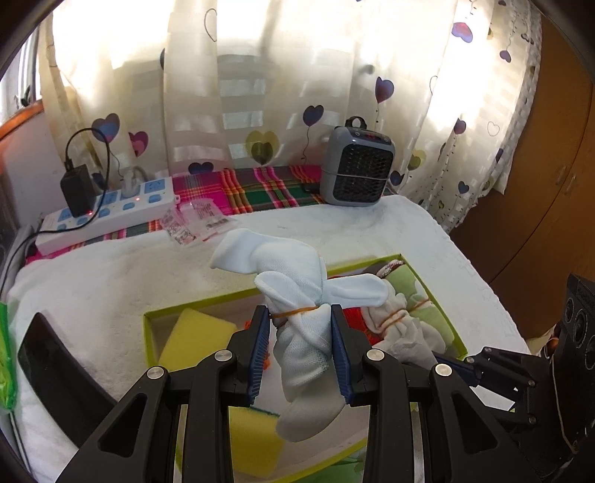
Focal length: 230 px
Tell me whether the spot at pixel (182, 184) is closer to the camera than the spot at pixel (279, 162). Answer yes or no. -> Yes
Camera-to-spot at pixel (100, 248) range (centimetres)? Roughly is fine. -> 21
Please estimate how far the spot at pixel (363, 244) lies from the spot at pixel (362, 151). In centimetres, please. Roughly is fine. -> 14
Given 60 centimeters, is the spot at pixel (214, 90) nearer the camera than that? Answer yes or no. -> Yes
